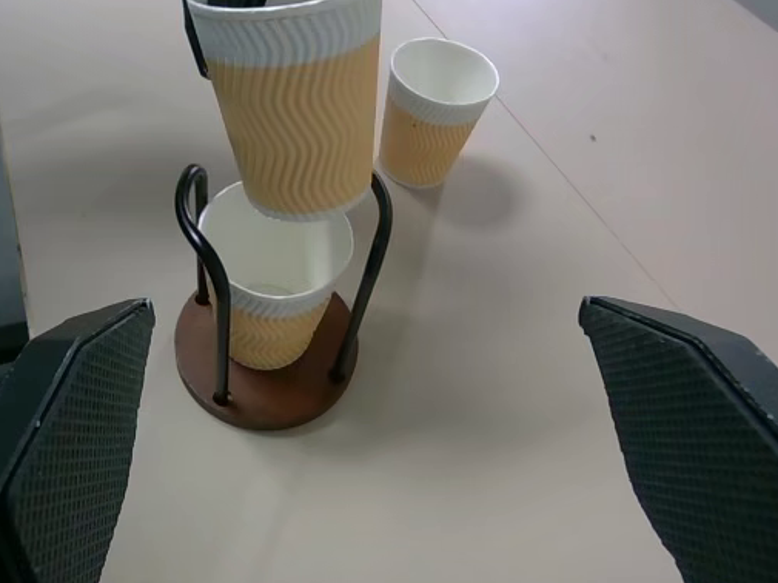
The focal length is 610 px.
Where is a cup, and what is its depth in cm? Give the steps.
Position in the image: (442, 85)
Opposite edges: (429, 185), (449, 41)
Size in pixels = √((449 − 429)² + (185 − 41)²) = 145 px
True size ≈ 9.8 cm
Distance from the camera = focal length × true size ÷ size in pixels = 610 × 9.8 ÷ 145 = 41.2 cm
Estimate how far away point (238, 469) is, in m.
0.30
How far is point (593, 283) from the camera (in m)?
0.41
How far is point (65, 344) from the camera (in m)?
0.08
